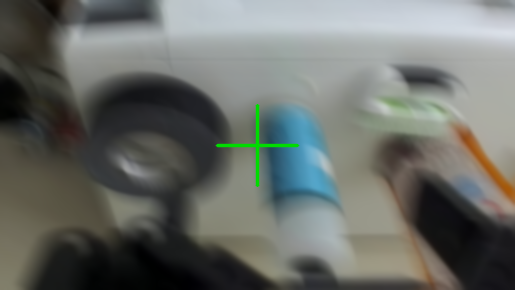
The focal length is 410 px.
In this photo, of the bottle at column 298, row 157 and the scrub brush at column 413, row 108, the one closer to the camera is the bottle.
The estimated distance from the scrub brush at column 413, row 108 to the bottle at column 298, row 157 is 143 millimeters.
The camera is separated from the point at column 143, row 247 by 105 millimeters.
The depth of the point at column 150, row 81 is 394 millimeters.
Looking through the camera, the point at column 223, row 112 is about 443 millimeters away.
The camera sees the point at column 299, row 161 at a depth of 376 millimeters.
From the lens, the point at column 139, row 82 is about 393 millimeters away.
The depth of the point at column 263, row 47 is 391 millimeters.
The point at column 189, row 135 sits 399 millimeters from the camera.
